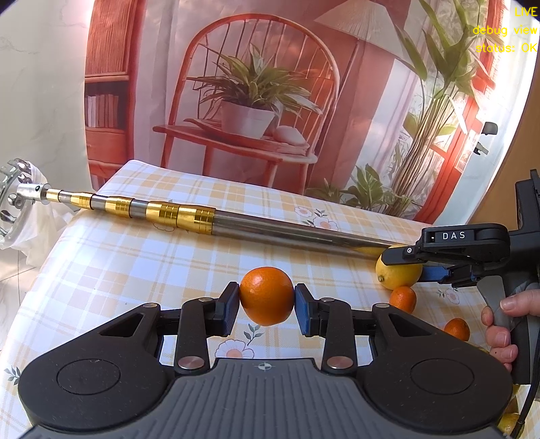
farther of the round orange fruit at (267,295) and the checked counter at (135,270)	The checked counter.
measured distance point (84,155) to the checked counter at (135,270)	29.8 inches.
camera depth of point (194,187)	14.2 inches.
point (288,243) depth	11.4 inches.
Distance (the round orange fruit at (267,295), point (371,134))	25.1 inches.
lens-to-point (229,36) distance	18.6 inches.
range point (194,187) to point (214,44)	16.0 inches.
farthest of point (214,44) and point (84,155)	Point (84,155).
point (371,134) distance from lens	24.4 inches.
